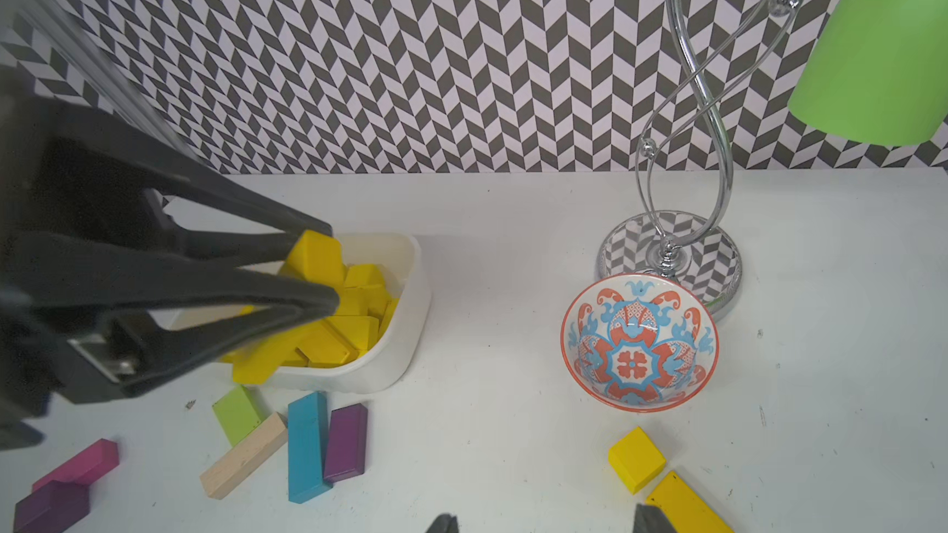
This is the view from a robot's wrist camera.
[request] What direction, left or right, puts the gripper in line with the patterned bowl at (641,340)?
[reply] right
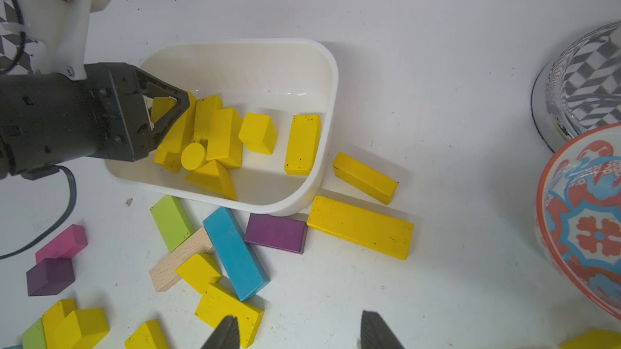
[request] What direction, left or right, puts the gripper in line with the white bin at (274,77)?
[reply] left
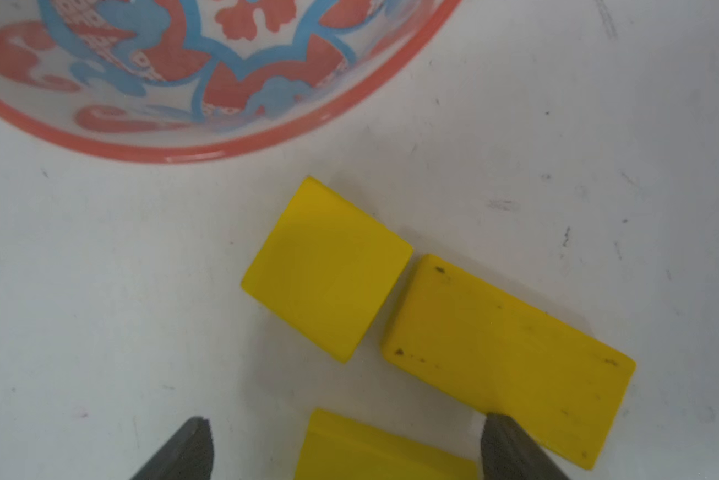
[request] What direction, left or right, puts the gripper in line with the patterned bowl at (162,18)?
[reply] left
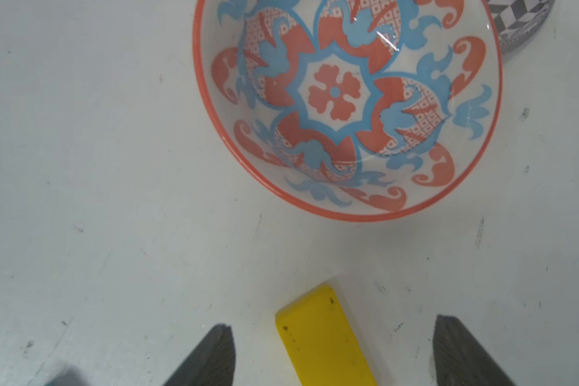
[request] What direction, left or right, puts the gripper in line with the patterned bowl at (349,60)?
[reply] right
